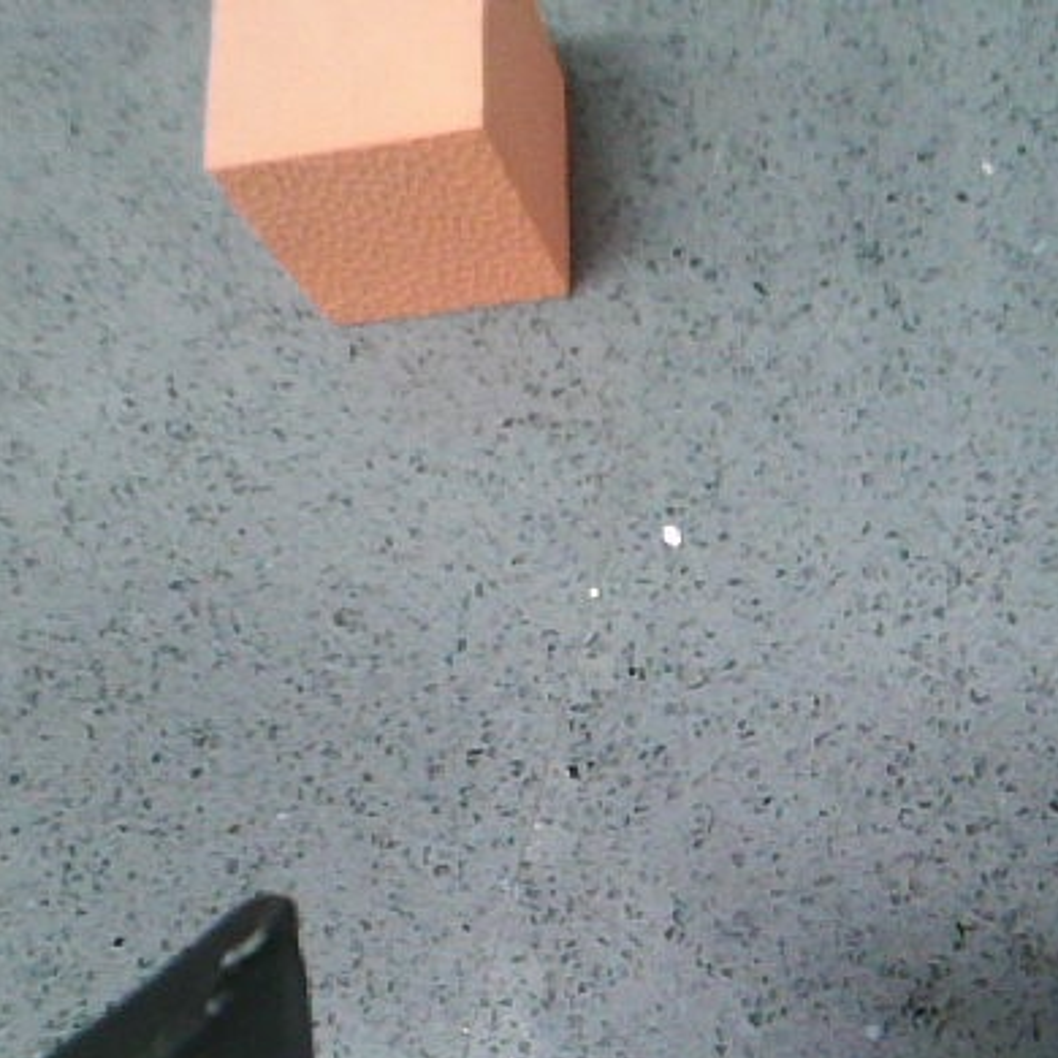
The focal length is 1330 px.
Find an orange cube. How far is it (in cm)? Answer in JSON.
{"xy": [383, 134], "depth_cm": 26.5}
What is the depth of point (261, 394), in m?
0.324
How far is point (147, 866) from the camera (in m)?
0.288
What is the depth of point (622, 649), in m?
0.284
